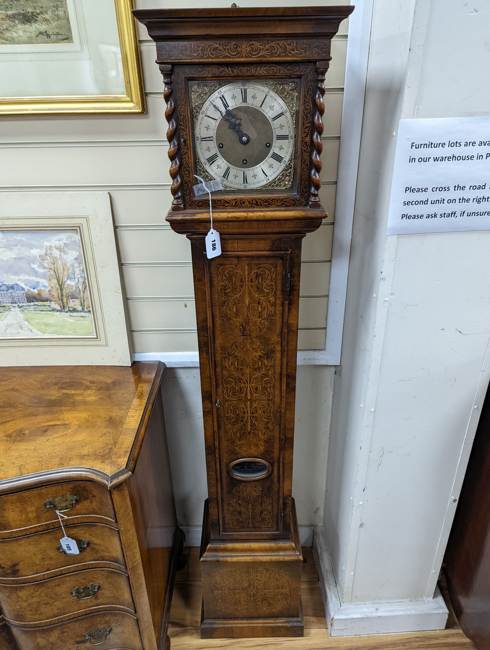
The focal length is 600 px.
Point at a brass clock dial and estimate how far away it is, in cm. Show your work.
Pixel: (244, 135)
Endpoints: (243, 82), (246, 188)
Span in pixels = √((246 - 243)² + (188 - 82)²) = 106 px
True span ≈ 23.8 cm
Distance from the camera = focal length × true span / span in pixels = 600 × 23.8 / 106 = 134.7 cm
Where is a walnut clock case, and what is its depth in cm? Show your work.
Pixel: (247, 283)
Endpoints: (243, 10), (252, 634)
Span in pixels = √((252 - 243)² + (634 - 10)²) = 624 px
True span ≈ 150.2 cm
Distance from the camera = focal length × true span / span in pixels = 600 × 150.2 / 624 = 144.4 cm
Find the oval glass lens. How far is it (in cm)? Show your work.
Pixel: (250, 470)
Endpoints: (230, 470), (270, 468)
Span in pixels = √((270 - 230)² + (470 - 468)²) = 40 px
True span ≈ 11.6 cm
Distance from the camera = focal length × true span / span in pixels = 600 × 11.6 / 40 = 174.0 cm
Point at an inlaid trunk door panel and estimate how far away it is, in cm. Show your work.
Pixel: (250, 383)
Endpoints: (248, 255), (250, 530)
Span in pixels = √((250 - 248)² + (530 - 255)²) = 275 px
True span ≈ 72.5 cm
Distance from the camera = focal length × true span / span in pixels = 600 × 72.5 / 275 = 158.2 cm
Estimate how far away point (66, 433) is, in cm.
154.2
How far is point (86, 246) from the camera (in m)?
1.739
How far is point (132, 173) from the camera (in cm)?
167.1
